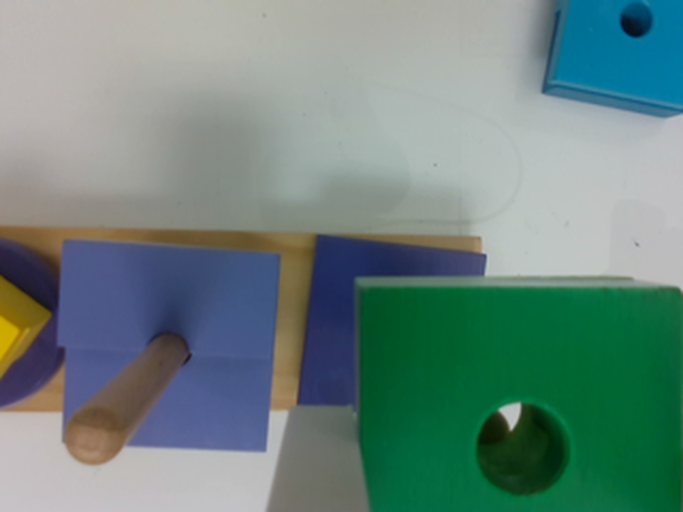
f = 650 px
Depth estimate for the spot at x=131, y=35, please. 12.6 inches
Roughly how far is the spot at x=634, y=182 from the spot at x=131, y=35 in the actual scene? 10.4 inches
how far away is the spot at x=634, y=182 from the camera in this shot 13.5 inches
